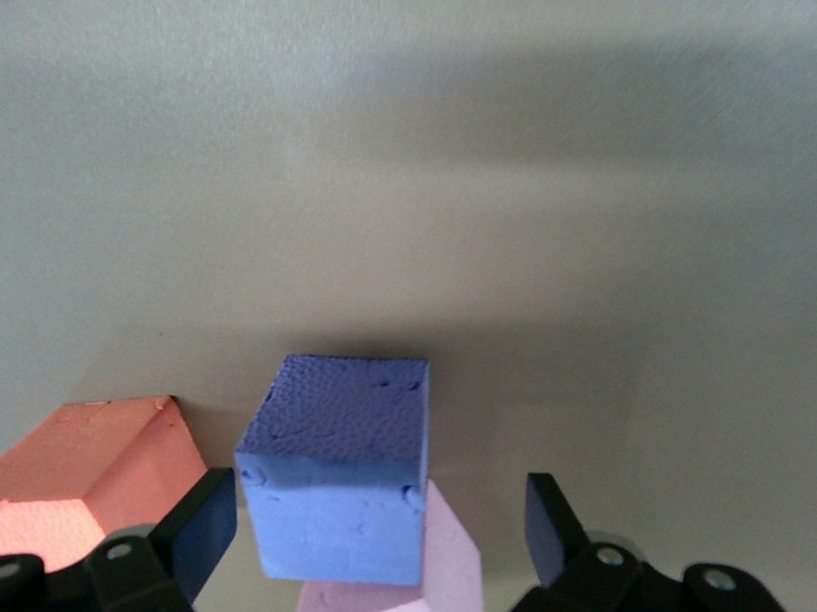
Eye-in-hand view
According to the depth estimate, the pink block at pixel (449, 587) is 20.6 cm from the camera.
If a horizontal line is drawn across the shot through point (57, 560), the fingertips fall above it.
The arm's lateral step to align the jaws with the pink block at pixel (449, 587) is 2.6 cm right.
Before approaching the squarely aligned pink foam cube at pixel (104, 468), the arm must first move 10.6 cm left and 0.1 cm up.
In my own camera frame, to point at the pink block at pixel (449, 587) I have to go down.
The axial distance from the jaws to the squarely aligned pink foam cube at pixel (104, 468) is 2.0 cm.
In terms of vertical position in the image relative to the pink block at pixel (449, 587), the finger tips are further up.
